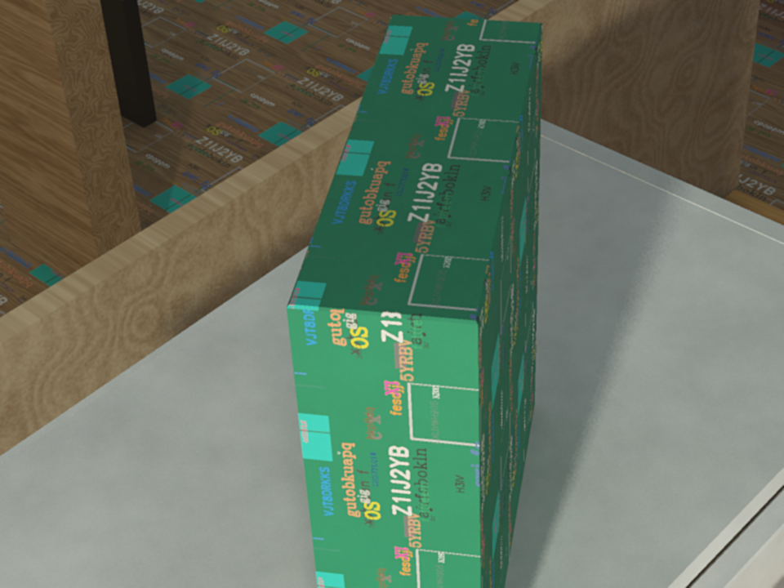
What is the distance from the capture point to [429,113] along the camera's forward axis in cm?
53.6

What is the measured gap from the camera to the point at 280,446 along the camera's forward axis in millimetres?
691

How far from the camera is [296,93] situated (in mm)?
3078

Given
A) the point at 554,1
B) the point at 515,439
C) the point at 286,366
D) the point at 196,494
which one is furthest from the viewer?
the point at 554,1

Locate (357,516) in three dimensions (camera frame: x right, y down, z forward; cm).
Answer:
(-1.1, 7.2, 51.5)

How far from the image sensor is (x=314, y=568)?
637 millimetres

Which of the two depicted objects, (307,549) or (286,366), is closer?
(307,549)

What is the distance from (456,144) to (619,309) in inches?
9.91

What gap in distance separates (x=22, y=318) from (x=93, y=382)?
7.8 centimetres

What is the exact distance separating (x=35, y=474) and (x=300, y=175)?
0.433m

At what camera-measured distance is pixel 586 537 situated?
643 mm

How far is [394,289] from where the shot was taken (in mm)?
465

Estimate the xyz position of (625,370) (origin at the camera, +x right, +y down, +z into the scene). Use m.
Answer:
(0.106, 0.035, 0.718)

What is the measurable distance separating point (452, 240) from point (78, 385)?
56.6 cm

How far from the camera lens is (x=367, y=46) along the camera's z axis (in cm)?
320.0

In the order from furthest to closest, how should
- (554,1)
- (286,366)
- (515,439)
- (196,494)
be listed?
(554,1)
(286,366)
(196,494)
(515,439)

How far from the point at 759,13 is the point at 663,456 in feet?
8.906

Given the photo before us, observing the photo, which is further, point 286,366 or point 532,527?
point 286,366

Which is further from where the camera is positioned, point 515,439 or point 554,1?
point 554,1

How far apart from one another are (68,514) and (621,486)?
9.16 inches

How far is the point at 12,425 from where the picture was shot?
97.0 cm

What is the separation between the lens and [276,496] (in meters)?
0.668

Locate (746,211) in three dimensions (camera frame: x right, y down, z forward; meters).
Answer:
(0.180, -0.042, 0.804)
